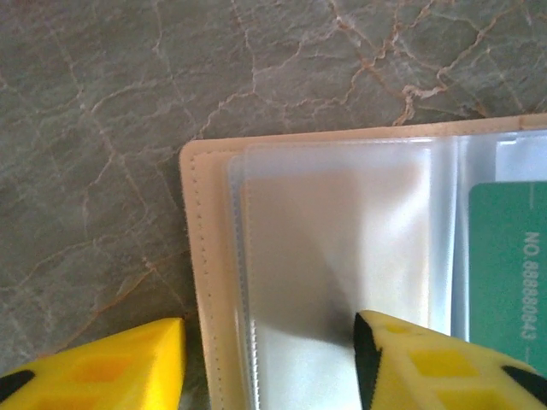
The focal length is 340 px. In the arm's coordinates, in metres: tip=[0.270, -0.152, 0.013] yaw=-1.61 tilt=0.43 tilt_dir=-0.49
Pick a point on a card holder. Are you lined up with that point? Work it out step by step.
Card holder: pixel (198, 273)
Spot straight below the gripper: (273, 330)
Offset right in the image ~ -0.020 m
Offset up in the image ~ 0.017 m
Image right, in the arm's axes = (cos(yaw), sin(yaw)) = (cos(-1.61), sin(-1.61)) = (-0.039, -0.999)
Image up, in the arm's axes = (-sin(yaw), cos(yaw)) = (0.999, -0.039)
Move = offset right * image right + offset up * image up = -0.020 * (-0.039, -0.999) + 0.017 * (0.999, -0.039) = (0.018, 0.019) m
New position = tip + move = (0.270, -0.152) + (0.018, 0.019) = (0.288, -0.133) m
Distance to move = sqrt(0.018**2 + 0.019**2) = 0.026 m
Lined up (within 0.02 m)? 0.026 >= 0.02, so no
